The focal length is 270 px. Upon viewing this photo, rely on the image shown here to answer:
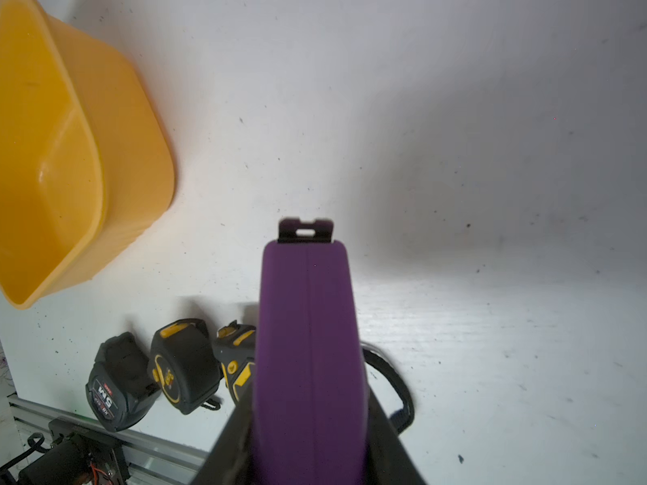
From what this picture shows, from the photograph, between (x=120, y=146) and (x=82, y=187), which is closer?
(x=120, y=146)

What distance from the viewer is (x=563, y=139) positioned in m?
0.127

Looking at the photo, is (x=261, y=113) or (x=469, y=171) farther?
(x=261, y=113)

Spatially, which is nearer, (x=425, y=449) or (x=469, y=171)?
(x=469, y=171)

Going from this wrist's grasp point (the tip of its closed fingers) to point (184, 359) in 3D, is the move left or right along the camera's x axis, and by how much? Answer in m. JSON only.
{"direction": "left", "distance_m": 0.097}

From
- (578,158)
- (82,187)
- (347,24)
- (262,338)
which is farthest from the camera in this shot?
(82,187)

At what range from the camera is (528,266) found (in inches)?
5.52

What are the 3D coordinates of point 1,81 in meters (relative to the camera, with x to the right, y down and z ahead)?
(-0.266, -0.124, 0.203)

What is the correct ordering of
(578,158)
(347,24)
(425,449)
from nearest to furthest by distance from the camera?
1. (578,158)
2. (347,24)
3. (425,449)

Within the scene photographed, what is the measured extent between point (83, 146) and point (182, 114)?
142 mm

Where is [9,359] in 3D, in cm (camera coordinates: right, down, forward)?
(-58.8, 20.4, 46.1)

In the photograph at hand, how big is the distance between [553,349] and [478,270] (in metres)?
0.048

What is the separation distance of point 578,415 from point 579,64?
0.151 metres

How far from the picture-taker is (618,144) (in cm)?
12.1

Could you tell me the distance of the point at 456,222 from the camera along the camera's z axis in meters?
0.148

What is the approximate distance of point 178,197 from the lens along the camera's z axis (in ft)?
0.721

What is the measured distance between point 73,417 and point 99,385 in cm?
24.1

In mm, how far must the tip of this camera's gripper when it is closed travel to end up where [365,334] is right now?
90

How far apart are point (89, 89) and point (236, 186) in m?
0.103

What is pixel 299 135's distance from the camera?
0.171 metres

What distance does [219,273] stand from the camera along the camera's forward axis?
21.8cm

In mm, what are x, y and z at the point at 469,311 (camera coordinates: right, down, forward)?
(78, 34, 153)

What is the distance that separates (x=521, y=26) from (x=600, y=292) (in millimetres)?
115

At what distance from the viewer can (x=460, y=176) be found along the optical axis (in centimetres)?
14.3

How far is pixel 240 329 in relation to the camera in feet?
0.655

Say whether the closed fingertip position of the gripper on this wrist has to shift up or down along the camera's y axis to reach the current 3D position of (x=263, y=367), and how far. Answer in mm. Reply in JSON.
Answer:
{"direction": "up", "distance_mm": 23}

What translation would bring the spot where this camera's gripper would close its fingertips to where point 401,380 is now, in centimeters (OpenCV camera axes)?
(5.5, 2.9, 7.7)
